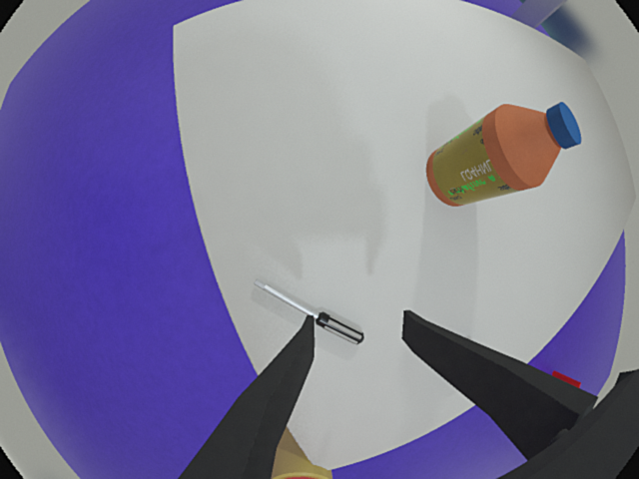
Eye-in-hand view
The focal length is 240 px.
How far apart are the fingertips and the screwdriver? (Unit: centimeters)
Estimated at 7.3 cm.
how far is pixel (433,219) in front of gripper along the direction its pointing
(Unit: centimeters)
I'd say 9.2 cm.
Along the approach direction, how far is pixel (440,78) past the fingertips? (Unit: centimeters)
About 10.2 cm along the axis.
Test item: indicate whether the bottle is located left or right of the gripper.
right
